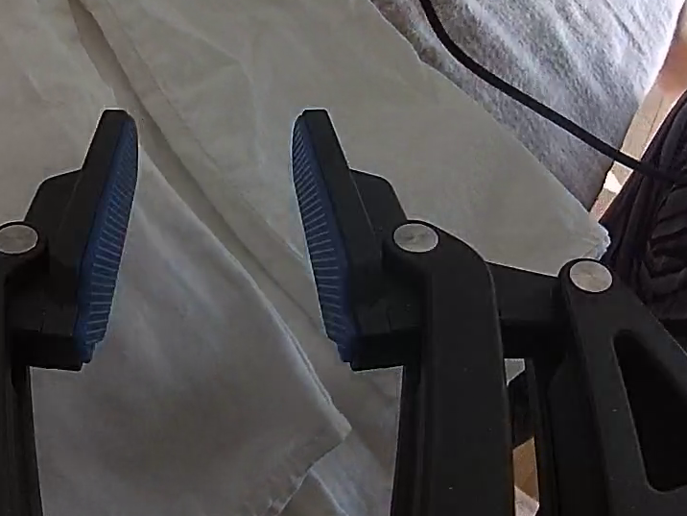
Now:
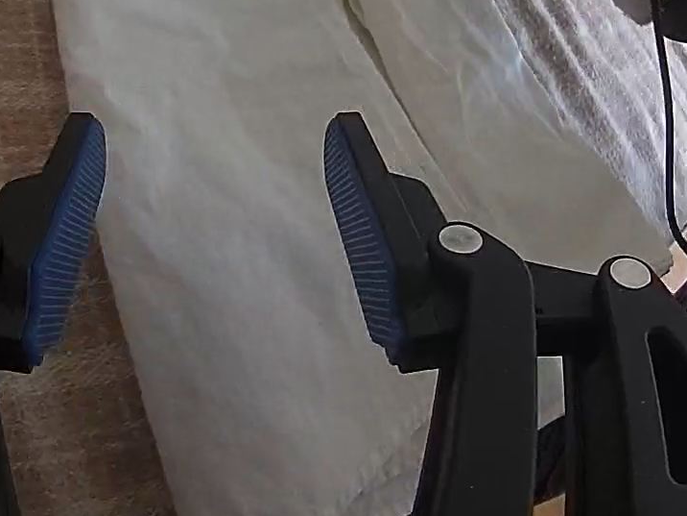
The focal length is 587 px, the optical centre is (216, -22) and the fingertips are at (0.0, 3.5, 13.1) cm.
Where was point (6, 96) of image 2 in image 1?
out of view
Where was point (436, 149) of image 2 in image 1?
[201, 172]
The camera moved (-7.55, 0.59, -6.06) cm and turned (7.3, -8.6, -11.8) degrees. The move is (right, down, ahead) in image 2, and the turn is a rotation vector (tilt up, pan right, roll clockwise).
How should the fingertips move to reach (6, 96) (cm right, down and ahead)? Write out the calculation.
Match in image 1: out of view, so can't triangulate
Depth ~ 14.9 cm
Right of the camera ~ -5.7 cm
Down from the camera ~ 3.2 cm
Offset = (right, down, depth) - fingertips = (-5.7, 3.2, 14.9) - (0.0, 3.5, 13.1) = (-5.7, -0.3, 1.8) cm
Between the fingers? no
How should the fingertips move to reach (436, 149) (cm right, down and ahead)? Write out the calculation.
Match in image 1: (201, 172)
Lens distortion: too large to triangulate
Depth ~ 19.5 cm
Right of the camera ~ 7.9 cm
Down from the camera ~ 6.2 cm
Offset = (right, down, depth) - fingertips = (7.9, 6.2, 19.5) - (0.0, 3.5, 13.1) = (7.9, 2.7, 6.4) cm
Between the fingers? no
